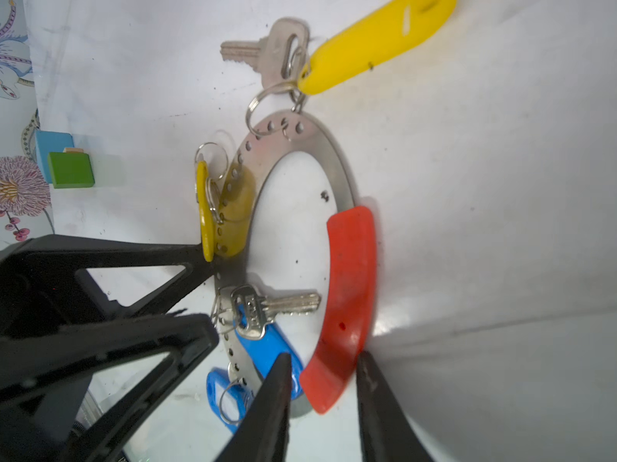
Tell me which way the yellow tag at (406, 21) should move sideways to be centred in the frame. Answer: Left.
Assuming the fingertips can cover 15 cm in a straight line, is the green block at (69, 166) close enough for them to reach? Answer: No.
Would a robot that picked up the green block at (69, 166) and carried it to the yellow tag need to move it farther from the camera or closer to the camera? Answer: Closer.
